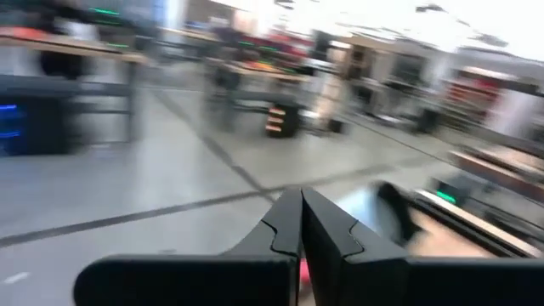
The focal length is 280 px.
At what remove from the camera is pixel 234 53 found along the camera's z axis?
3.876m

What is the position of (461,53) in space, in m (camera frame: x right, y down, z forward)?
(2.838, -1.543, 4.110)

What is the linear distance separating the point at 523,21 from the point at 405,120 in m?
1.938

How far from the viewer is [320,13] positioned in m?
4.514

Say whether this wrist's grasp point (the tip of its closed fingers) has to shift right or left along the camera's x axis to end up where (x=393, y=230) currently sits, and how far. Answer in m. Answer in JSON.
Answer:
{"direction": "right", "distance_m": 0.202}

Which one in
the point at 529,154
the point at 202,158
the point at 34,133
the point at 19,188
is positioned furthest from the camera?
the point at 202,158

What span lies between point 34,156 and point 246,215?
76.16 inches

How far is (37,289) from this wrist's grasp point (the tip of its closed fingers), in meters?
1.760

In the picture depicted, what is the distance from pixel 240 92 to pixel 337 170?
1600mm

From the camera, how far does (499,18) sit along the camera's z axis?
3.801m

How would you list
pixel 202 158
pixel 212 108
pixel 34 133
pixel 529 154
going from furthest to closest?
pixel 212 108 → pixel 202 158 → pixel 34 133 → pixel 529 154

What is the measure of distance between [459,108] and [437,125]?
0.396 metres

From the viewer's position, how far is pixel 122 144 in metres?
2.947

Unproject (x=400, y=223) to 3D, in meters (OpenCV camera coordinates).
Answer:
(0.223, 0.119, 0.482)

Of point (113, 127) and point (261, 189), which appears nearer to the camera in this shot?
point (261, 189)

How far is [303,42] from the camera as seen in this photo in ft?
13.579

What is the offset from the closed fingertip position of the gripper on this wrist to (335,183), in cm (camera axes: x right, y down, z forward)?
(65.0, 27.8, 284.9)

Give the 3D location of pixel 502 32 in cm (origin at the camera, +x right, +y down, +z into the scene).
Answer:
(321.8, -172.4, 383.0)

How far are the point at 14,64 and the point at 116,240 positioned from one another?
1.916 metres

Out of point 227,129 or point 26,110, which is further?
point 227,129

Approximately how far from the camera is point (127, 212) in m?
1.939

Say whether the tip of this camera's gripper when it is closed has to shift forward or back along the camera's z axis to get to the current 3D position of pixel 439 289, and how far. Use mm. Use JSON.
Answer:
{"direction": "back", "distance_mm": 73}

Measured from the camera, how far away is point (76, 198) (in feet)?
6.493

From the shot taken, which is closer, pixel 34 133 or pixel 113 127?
pixel 34 133

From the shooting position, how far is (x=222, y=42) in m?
3.862

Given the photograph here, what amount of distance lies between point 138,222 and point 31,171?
43.77 inches

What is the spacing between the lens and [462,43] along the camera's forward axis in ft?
13.381
